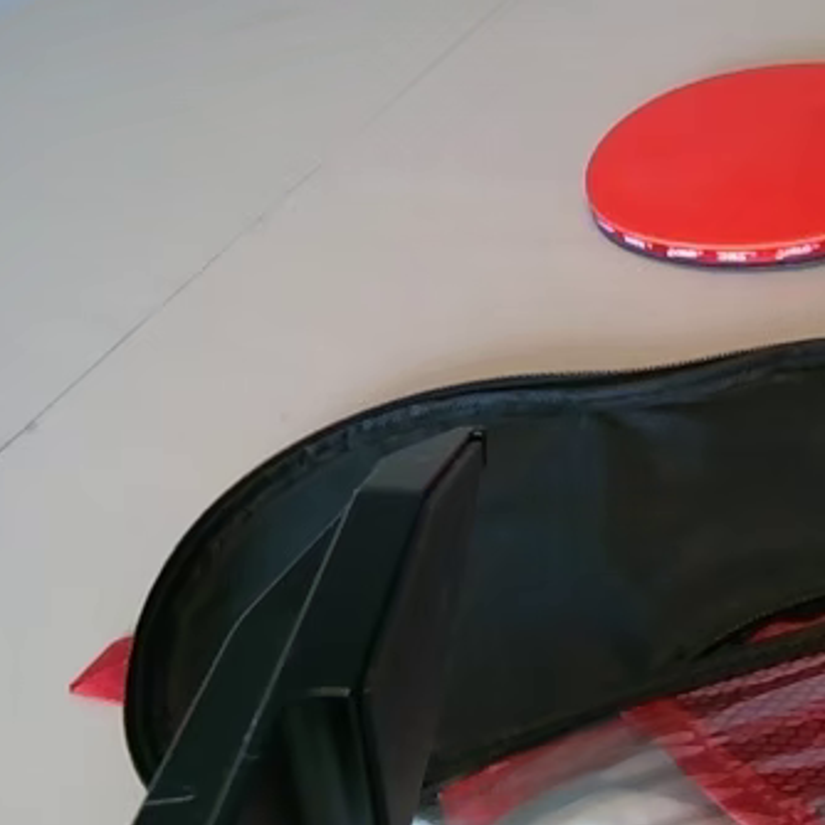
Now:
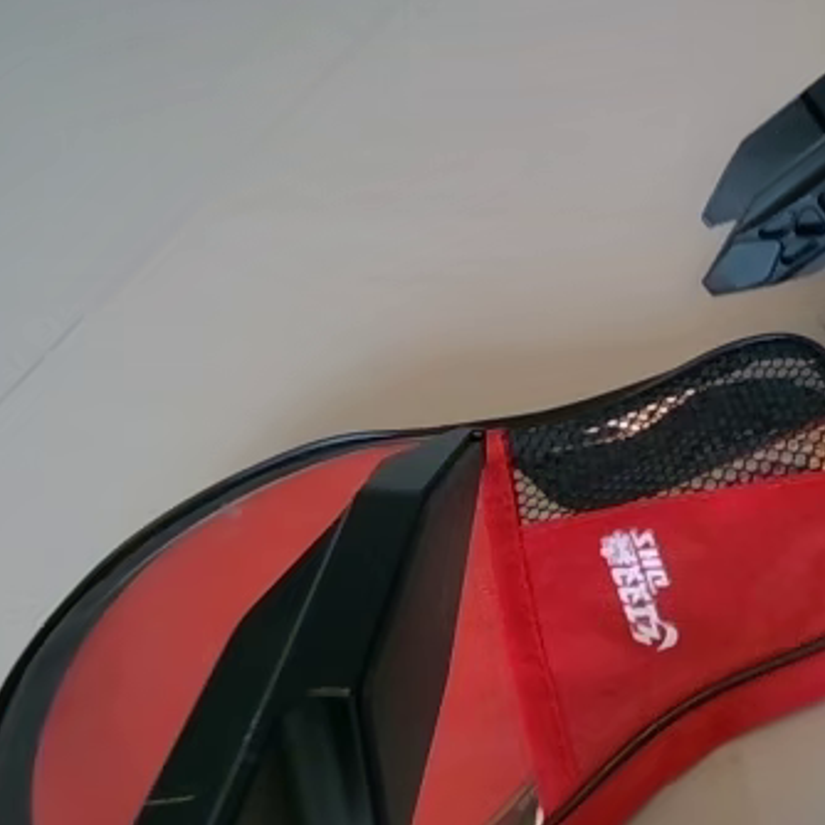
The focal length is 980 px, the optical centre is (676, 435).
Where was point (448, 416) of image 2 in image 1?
[544, 370]
